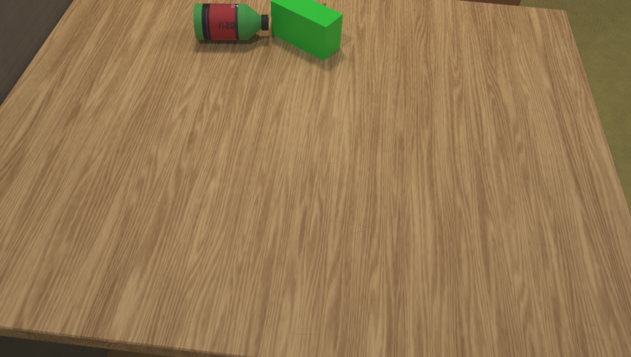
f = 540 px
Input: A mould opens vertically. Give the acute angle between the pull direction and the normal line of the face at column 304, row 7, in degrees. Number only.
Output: 0
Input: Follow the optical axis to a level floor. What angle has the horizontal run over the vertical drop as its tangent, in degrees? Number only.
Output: 39
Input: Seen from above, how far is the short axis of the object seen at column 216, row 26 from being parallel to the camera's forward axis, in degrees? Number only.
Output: 2
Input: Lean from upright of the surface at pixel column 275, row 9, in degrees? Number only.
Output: 0
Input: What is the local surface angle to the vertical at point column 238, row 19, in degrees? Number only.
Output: 43
